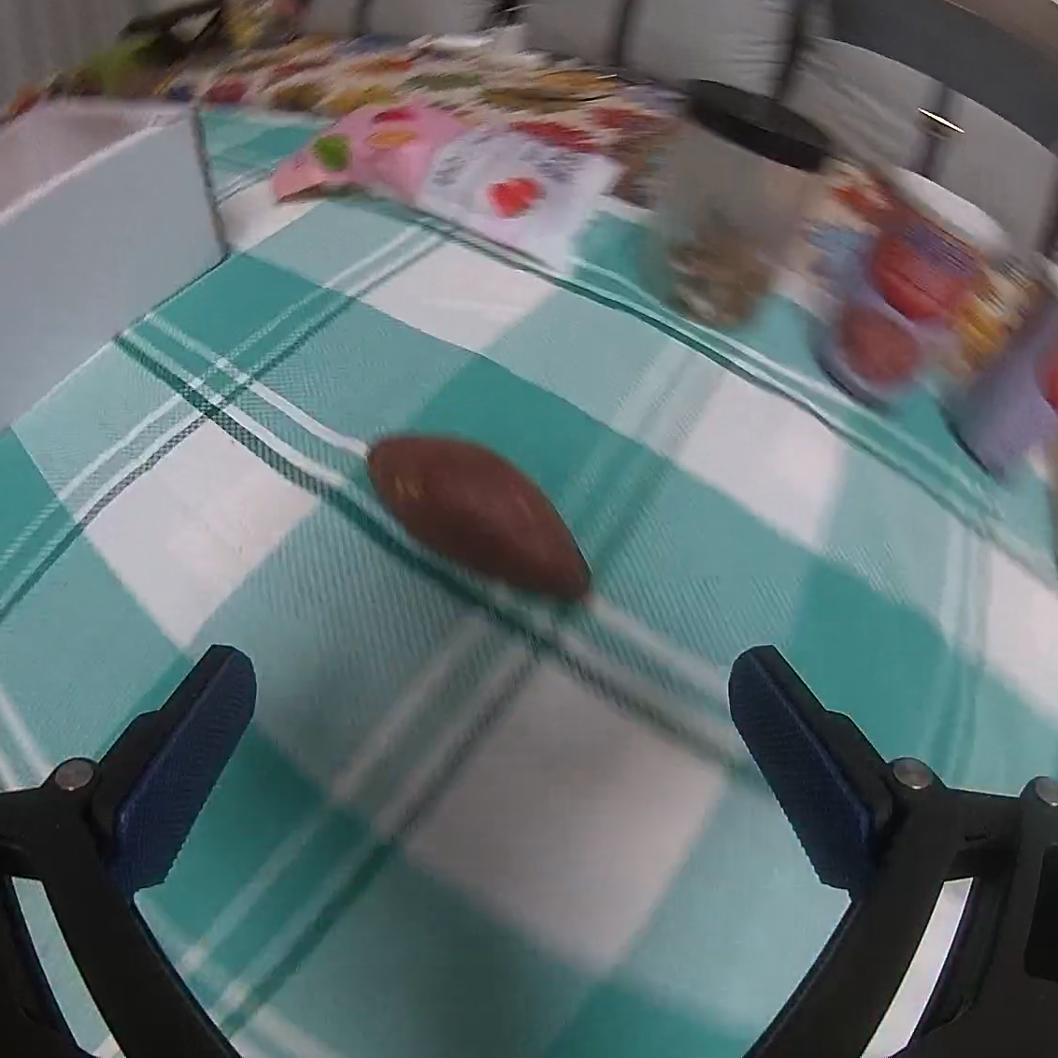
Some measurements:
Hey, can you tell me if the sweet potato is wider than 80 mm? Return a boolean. false
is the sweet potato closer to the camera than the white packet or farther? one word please closer
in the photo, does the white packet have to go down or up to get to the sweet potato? down
